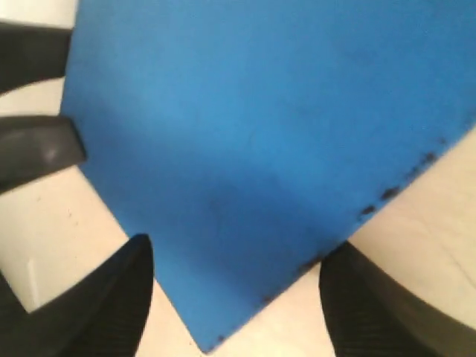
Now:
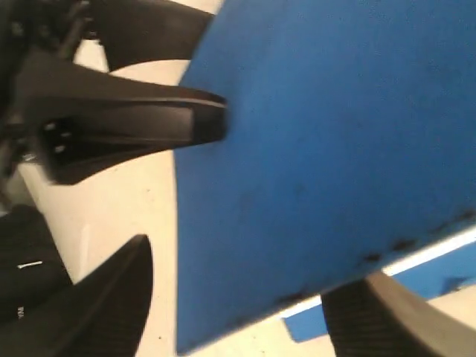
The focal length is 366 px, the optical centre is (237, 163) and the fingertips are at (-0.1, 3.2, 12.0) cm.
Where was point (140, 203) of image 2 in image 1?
[67, 229]
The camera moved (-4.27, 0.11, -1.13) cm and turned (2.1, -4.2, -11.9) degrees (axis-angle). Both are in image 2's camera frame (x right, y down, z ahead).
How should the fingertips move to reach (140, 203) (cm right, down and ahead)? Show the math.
In image 1: (67, 229)
Lens distortion: small
Without the rotation = (67, 229) rotated by (-2.1, 4.2, 11.9) degrees = (87, 208)
Disparity in x = 87 - 140 = -53 px
Pixels from centre = 87 - 237 = -150 px
Depth = (focal length × move right - pixels from centre × move ahead) / disparity = (366 × (-4.27) - (-150) × (-1.13)) / (-53) = (-1562.82 - 169.5) / (-53) = -1732.32 / (-53) = 32.7 cm
Right of the camera = (x - centre x) × depth / focal length = (140 - 237) × 32.7 / 366 = -8.7 cm
Down from the camera = (y - centre y) × depth / focal length = (203 - 163) × 32.7 / 366 = 3.6 cm
From the fingertips = (right, down, depth) - fingertips = (-8.7, 3.6, 32.7) - (-0.1, 3.2, 12.0) = (-8.6, 0.4, 20.7) cm
Would closing now pinch that exact spot? no
